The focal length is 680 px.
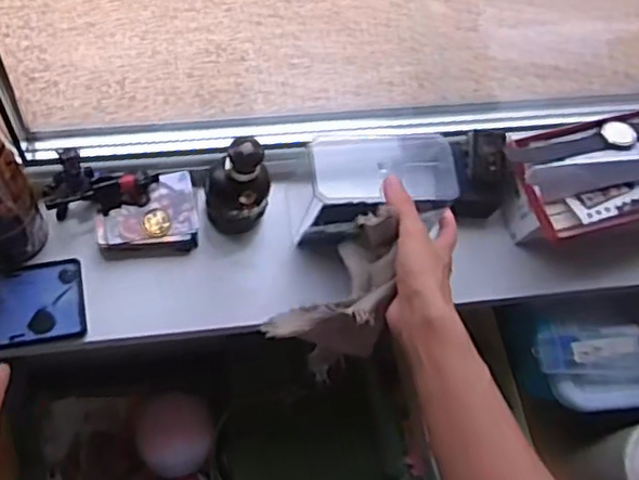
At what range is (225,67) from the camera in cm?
72.7

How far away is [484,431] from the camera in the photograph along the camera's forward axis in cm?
49.5

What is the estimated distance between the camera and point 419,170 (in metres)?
0.619

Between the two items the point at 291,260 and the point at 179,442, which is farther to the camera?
the point at 179,442

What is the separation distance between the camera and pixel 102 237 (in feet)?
2.012

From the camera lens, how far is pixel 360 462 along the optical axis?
864mm

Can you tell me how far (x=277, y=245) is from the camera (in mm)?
682

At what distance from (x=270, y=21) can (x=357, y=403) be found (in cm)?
47.8

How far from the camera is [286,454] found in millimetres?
853

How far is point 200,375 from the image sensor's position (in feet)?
2.814

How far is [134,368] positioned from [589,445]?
20.93 inches

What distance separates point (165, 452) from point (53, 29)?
1.699ft

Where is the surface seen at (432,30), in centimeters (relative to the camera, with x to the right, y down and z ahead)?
(13.1, -24.7, 80.1)

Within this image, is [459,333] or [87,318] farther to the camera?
[87,318]

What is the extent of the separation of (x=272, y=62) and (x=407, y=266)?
31.2 centimetres

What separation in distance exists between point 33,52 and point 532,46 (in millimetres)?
572

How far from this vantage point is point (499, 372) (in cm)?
85.8

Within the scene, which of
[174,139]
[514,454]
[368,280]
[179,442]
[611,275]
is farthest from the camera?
[179,442]

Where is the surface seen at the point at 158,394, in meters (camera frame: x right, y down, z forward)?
(-0.204, 0.193, 0.849)

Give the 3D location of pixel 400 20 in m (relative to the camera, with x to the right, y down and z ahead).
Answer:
(0.094, -0.262, 0.801)

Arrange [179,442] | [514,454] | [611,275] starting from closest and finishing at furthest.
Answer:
[514,454] < [611,275] < [179,442]

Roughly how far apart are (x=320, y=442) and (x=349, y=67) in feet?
1.483

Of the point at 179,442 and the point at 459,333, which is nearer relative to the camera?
the point at 459,333
